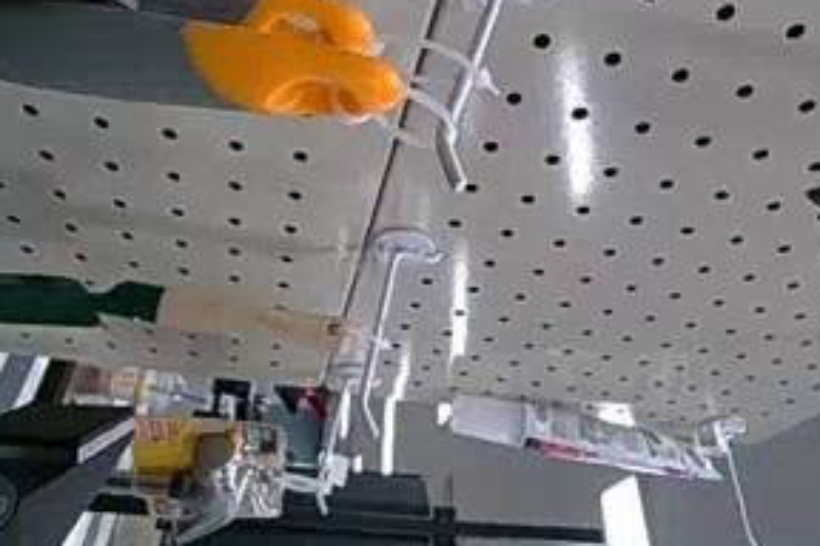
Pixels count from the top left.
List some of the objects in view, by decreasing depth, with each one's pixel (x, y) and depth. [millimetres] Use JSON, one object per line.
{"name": "yellow package", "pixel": [163, 447], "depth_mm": 374}
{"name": "white metal hook", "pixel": [394, 245], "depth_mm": 342}

